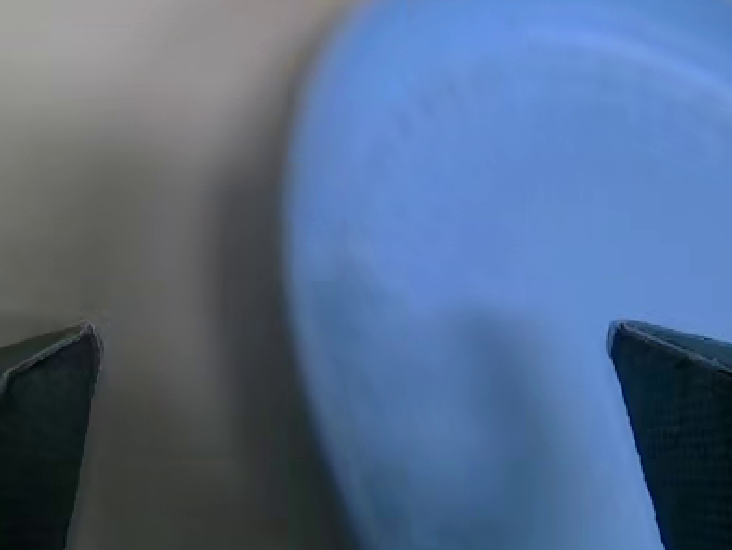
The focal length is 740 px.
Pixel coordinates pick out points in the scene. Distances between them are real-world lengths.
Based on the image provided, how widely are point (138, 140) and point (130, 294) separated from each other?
3.3cm

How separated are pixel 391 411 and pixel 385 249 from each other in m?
0.031

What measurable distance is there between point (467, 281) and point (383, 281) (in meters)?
0.019

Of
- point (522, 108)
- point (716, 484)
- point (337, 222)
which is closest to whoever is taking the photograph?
point (716, 484)

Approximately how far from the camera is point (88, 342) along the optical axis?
0.298 ft

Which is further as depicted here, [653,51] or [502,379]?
[653,51]

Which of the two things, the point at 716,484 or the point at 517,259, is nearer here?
the point at 716,484

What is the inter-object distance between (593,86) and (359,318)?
10.0cm

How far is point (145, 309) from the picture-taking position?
11.2cm

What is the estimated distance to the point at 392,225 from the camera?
13.6 centimetres

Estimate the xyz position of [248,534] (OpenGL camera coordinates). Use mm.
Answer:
(-17, -36, -100)

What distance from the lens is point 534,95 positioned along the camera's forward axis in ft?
0.570

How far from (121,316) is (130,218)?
0.064 feet

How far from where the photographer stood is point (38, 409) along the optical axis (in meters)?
0.074

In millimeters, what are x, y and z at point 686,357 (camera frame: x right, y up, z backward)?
(37, -10, -90)

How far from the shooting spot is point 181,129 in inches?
5.35

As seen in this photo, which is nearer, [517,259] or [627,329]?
[627,329]

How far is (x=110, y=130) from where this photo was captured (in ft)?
0.424

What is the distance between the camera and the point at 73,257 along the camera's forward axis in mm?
113

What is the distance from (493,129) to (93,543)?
116mm

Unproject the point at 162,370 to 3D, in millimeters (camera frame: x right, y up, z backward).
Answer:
(-31, -14, -108)

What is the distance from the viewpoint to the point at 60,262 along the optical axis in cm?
11.1

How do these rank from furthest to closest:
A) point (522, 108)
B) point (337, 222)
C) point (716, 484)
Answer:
point (522, 108) > point (337, 222) > point (716, 484)
